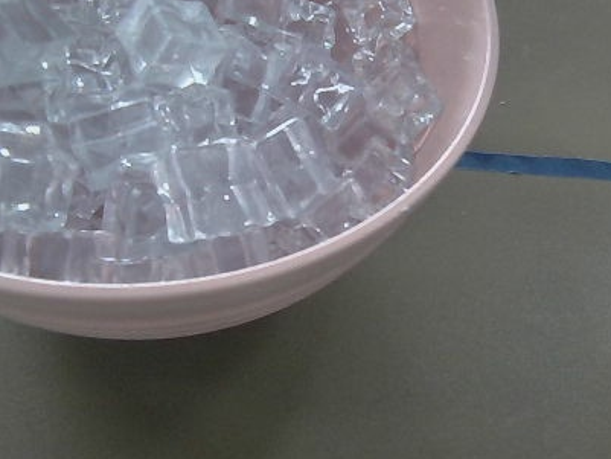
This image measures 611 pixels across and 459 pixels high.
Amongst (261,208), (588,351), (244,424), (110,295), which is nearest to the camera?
(110,295)

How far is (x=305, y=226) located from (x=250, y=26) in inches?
3.41

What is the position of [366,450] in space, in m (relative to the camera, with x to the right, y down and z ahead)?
(0.020, 0.073, 0.235)

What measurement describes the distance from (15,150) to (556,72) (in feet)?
0.830

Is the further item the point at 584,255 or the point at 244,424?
the point at 584,255

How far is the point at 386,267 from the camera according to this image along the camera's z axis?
0.891ft

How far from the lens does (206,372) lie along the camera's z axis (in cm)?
24.3

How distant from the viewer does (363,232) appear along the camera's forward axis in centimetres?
16.3

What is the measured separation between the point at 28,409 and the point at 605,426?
196 millimetres

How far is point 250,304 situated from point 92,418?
0.092m

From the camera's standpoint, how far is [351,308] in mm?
261

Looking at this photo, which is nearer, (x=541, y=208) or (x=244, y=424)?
(x=244, y=424)

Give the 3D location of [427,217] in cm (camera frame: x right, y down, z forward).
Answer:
(5.0, -0.5, 28.6)

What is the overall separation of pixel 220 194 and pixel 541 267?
0.145 metres

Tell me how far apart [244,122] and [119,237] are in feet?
0.179

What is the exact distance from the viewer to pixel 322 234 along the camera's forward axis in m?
0.202

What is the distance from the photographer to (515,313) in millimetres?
267

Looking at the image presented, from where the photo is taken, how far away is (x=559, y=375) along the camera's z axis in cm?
25.6

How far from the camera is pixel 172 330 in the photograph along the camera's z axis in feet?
0.574

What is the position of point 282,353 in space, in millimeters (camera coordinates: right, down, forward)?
(-8, 43, 250)

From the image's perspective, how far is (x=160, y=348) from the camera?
0.246 metres

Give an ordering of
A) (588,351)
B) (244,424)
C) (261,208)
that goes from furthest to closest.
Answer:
(588,351) > (244,424) > (261,208)

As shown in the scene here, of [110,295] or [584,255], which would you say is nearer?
[110,295]
